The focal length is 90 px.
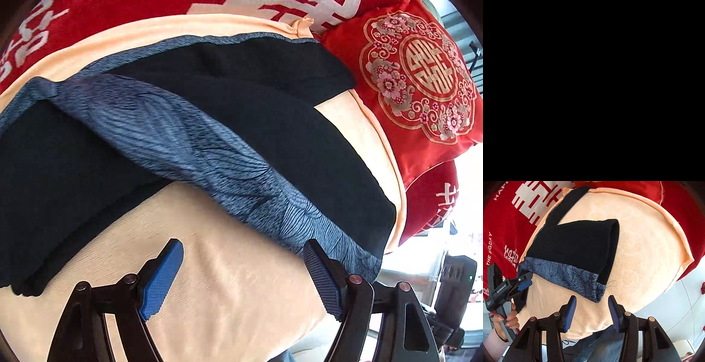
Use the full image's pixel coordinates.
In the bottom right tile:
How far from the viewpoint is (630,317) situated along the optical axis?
6.7 centimetres

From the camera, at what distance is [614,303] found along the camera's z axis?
3.69 inches

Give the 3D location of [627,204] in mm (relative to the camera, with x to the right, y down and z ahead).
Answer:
(94, -191, 161)

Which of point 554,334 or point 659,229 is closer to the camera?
point 554,334

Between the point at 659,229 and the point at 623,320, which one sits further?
the point at 659,229

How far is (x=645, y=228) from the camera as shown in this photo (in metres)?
0.146

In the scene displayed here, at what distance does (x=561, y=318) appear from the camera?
0.227 feet

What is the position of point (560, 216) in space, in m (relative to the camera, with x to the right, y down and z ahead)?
(-0.122, -0.220, 0.251)

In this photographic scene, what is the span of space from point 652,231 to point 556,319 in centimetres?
22.9

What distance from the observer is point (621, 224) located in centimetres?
16.8

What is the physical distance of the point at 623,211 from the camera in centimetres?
16.7

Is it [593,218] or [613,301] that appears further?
[593,218]

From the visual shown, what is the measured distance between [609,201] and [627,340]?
30.0cm

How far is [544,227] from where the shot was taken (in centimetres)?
28.6

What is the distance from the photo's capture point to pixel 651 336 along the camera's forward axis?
0.139ft

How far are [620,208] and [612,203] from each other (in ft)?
0.118

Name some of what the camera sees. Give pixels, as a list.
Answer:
- pants (577, 246)
- loose thread (613, 284)
- peach-coloured cloth (642, 253)

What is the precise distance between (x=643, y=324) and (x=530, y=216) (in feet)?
1.762
